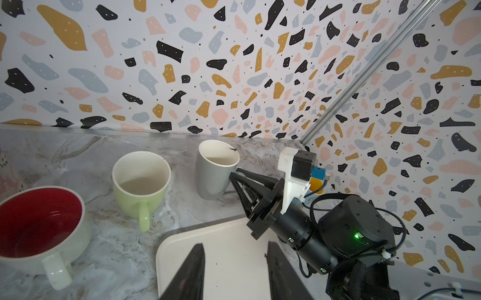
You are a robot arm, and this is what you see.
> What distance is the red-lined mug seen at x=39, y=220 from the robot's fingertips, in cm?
approximately 32.4cm
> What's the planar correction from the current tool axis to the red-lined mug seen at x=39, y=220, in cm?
28.6cm left and 9.9cm down
